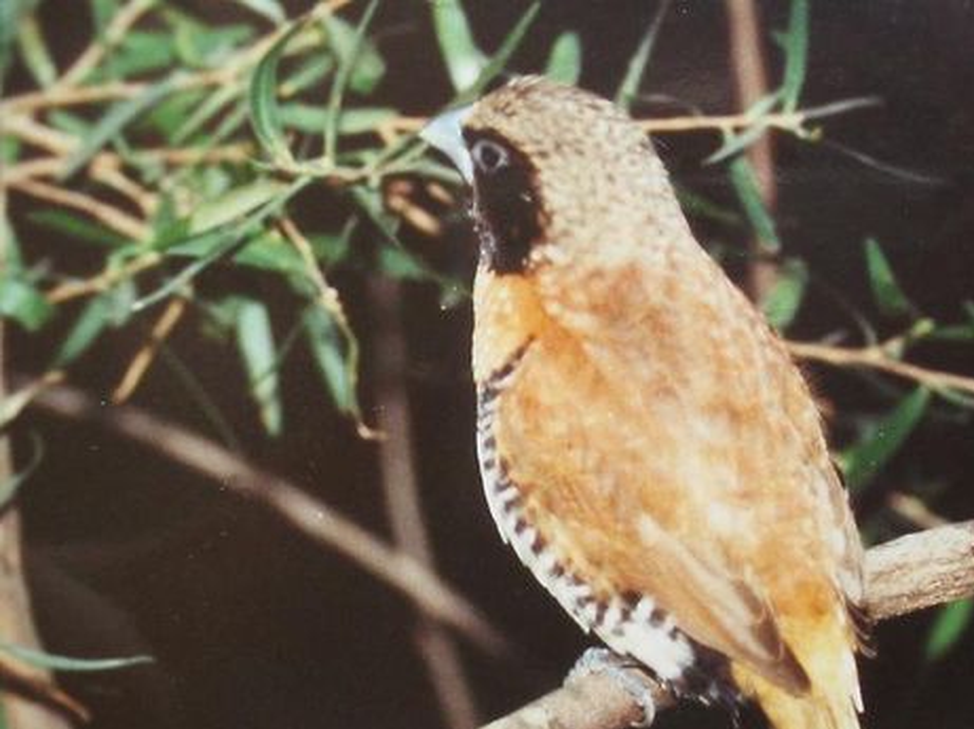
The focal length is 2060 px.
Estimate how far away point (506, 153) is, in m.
0.254
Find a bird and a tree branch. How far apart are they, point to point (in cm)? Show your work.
Bird: at (658, 438), depth ≈ 24.7 cm
Tree branch: at (286, 508), depth ≈ 25.6 cm
Offset across the image ≈ 4.7 cm
Depth offset = 25.6 − 24.7 = 0.9 cm
Straight-line distance = √(offset across the image² + depth offset²) = √(4.7² + 0.9²) = 4.8 cm
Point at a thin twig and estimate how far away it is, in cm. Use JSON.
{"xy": [617, 708], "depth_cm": 25.3}
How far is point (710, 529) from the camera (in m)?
0.245
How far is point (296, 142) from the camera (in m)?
0.260
